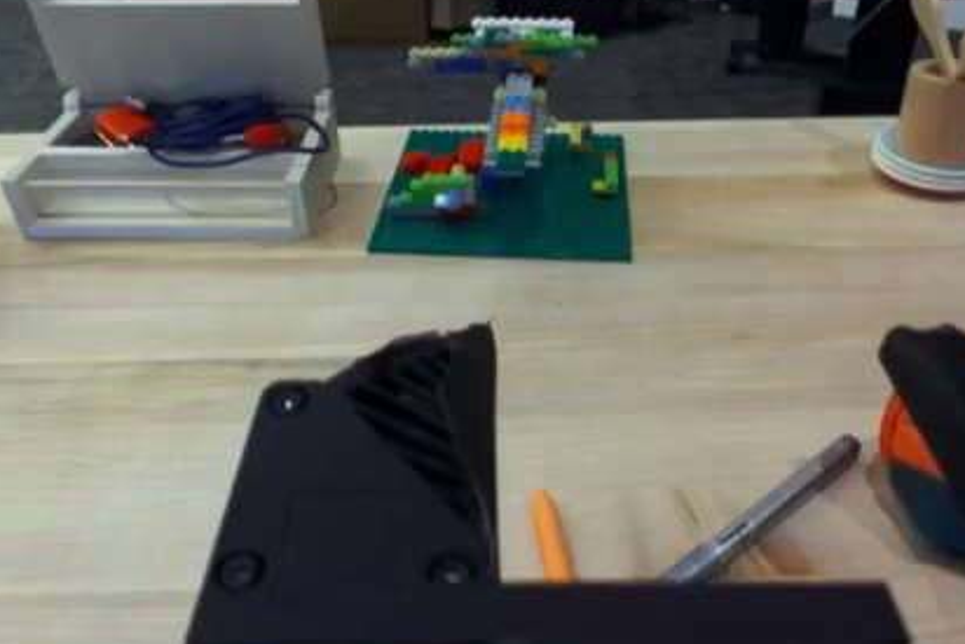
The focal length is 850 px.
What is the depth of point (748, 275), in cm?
49.8
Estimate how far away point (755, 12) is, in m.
3.33
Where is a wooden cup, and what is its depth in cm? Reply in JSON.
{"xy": [952, 108], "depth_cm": 53.5}
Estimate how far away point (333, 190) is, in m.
0.58
